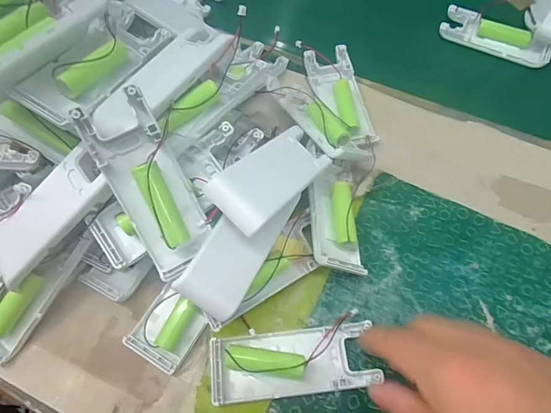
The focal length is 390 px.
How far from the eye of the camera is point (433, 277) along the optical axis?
0.903ft

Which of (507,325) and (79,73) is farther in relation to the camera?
(507,325)

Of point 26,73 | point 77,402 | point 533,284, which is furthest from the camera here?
point 533,284

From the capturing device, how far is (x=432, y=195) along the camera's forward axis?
0.984 feet

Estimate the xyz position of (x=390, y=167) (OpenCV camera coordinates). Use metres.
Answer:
(0.093, -0.031, 0.310)

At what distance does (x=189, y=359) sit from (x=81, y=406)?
72mm

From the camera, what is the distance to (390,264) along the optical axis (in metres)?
0.279

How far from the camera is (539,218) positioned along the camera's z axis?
292 mm

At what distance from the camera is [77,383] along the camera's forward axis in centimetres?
24.9

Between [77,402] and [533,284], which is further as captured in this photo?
[533,284]

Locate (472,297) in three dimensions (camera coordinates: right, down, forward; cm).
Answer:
(13.8, 6.3, 27.0)

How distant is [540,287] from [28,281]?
344 millimetres

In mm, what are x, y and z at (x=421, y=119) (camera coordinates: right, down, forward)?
(126, -75, 333)

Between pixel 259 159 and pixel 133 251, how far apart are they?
0.315ft

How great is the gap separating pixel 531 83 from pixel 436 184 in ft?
2.115

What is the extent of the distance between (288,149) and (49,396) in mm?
221

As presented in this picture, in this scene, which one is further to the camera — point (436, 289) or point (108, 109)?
point (436, 289)

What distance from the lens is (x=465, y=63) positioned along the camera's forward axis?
2.617ft

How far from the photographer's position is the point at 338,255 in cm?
26.7

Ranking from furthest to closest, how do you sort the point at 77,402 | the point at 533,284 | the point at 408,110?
the point at 408,110 → the point at 533,284 → the point at 77,402

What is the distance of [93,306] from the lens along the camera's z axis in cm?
26.8

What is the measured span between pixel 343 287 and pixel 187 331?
11.1 centimetres

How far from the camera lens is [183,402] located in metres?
0.242
